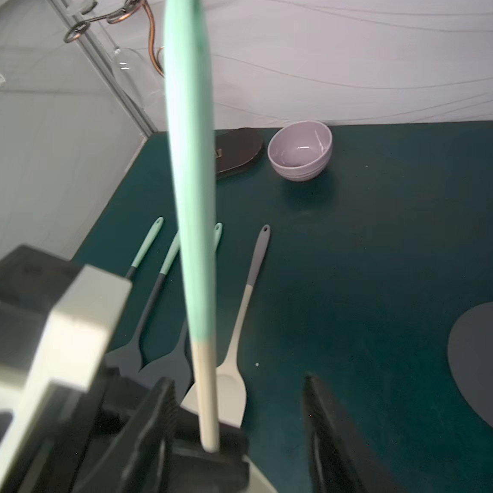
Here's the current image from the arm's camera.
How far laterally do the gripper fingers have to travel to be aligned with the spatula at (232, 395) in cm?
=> Left: 0.5 cm
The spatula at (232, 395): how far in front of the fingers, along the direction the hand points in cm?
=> 19.2 cm
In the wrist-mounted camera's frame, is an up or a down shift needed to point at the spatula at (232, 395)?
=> Down
